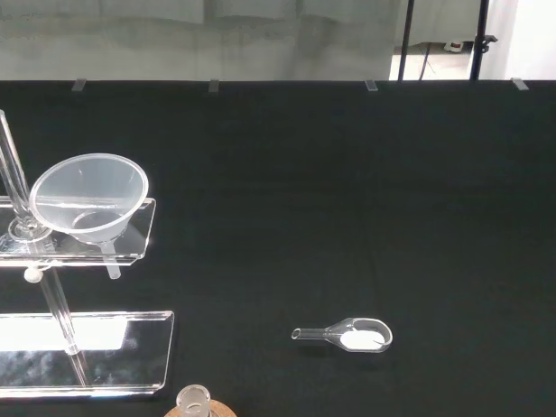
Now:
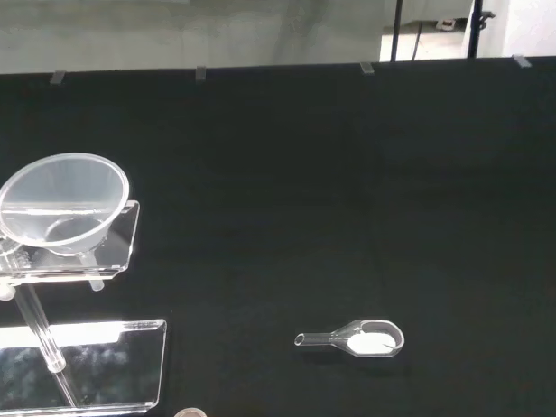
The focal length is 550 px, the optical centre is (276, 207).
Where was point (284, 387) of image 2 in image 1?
[280, 376]
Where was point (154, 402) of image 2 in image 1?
[161, 384]
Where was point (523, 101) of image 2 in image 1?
[519, 122]
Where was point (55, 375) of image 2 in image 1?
[70, 357]
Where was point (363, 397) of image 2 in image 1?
[352, 387]
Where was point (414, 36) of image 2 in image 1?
[423, 57]
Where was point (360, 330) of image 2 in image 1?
[352, 327]
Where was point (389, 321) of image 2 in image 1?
[379, 320]
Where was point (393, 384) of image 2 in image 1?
[380, 376]
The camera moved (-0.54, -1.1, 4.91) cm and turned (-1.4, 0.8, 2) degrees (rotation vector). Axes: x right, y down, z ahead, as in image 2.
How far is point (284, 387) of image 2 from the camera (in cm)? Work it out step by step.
In image 1: (280, 376)
Lens distortion: small
With the camera's turn undone = (280, 376) rotated by (1.4, -0.8, -2) degrees = (278, 361)
Disparity in y = 361 - 387 = -26 px
Pixels from centre = 361 - 207 = 154 px
Depth = (focal length * move down - pixels from centre * move ahead) / disparity = (550 * (-1.1) - 154 * 4.91) / (-26) = (-605 - 756.14) / (-26) = -1361.14 / (-26) = 52.4 cm
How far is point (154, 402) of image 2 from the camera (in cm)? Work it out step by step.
In image 1: (161, 384)
Lens distortion: small
With the camera's turn undone = (161, 384) rotated by (1.4, -0.8, -2) degrees = (160, 374)
Disparity in y = 374 - 402 = -28 px
Pixels from centre = 374 - 207 = 167 px
Depth = (focal length * move down - pixels from centre * move ahead) / disparity = (550 * (-1.1) - 167 * 4.91) / (-28) = (-605 - 819.97) / (-28) = -1424.97 / (-28) = 50.9 cm
